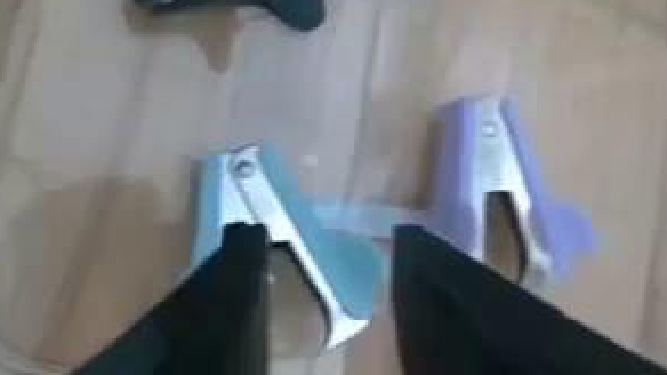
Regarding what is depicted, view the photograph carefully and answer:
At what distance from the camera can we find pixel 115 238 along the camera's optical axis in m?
0.189

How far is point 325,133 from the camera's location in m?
0.209

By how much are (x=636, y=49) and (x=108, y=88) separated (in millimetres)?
166

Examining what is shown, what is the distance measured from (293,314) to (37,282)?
0.068m

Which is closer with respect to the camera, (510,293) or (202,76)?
(510,293)

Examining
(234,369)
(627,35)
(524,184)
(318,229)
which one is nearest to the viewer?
(234,369)

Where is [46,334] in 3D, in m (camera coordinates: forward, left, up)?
(0.183, 0.072, -0.037)

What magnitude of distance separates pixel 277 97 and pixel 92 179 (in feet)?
0.180

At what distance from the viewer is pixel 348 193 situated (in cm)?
21.0

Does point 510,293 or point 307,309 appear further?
point 307,309

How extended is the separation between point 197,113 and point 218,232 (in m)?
0.036

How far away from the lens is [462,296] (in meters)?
0.083

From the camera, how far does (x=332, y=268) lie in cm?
18.3

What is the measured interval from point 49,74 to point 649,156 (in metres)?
0.184

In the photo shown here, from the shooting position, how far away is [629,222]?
0.783 feet

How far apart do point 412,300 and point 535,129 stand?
0.147 meters

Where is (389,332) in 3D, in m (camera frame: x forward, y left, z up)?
(0.212, -0.015, -0.040)

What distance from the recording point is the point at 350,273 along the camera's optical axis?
0.184m

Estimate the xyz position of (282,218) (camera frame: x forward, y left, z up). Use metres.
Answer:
(0.185, 0.013, -0.007)

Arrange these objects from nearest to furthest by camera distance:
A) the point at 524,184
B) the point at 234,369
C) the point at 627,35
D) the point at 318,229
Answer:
1. the point at 234,369
2. the point at 318,229
3. the point at 524,184
4. the point at 627,35

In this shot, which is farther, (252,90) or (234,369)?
(252,90)

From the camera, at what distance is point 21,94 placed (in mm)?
184

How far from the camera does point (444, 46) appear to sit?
22.2 centimetres
